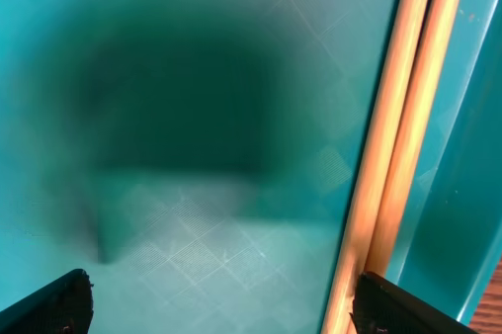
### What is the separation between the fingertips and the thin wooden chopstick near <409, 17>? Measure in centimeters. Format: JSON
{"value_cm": 8.9}

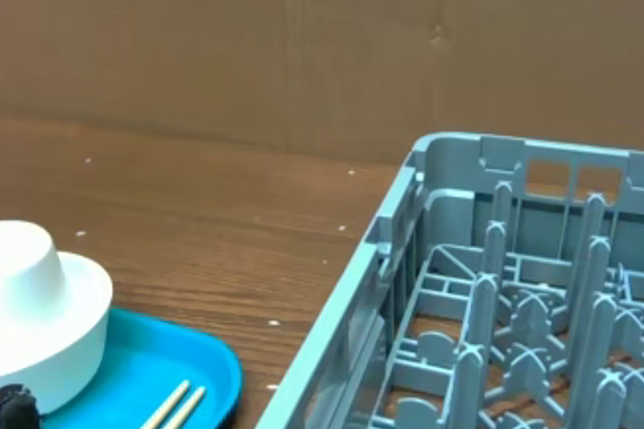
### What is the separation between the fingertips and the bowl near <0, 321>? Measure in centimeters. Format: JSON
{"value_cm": 28.5}

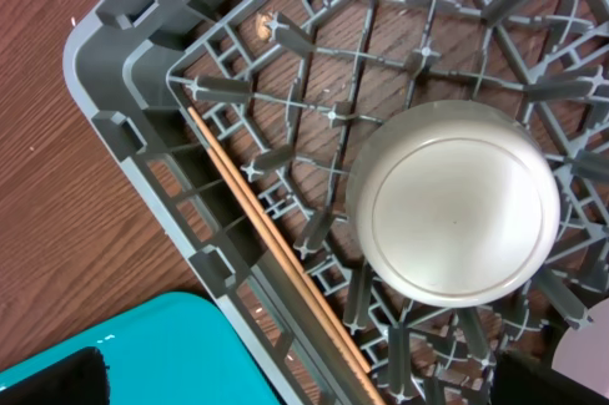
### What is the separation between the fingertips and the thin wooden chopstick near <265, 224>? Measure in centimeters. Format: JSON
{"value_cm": 21.4}

